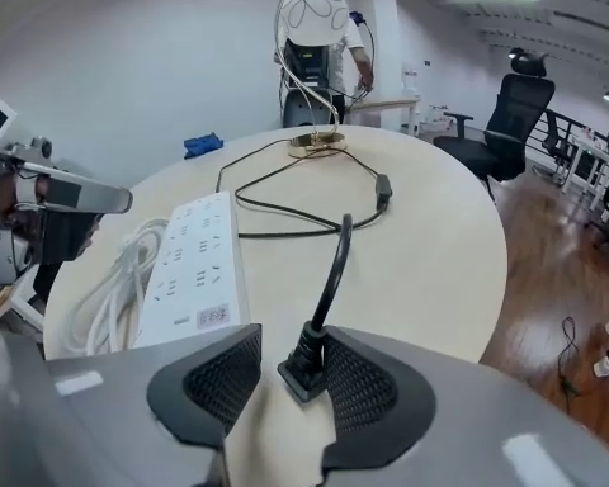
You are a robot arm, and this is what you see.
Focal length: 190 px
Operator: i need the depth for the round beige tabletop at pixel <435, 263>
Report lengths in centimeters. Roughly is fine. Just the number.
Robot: 16
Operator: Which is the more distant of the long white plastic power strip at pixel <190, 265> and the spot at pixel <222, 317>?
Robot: long white plastic power strip at pixel <190, 265>
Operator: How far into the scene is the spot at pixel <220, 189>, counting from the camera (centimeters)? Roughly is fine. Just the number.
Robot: 35
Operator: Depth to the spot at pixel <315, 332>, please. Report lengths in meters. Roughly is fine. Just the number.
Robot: 0.10
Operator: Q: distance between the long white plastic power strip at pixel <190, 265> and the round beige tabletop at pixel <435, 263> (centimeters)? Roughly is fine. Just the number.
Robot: 22
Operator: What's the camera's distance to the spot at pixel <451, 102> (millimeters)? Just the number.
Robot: 2470
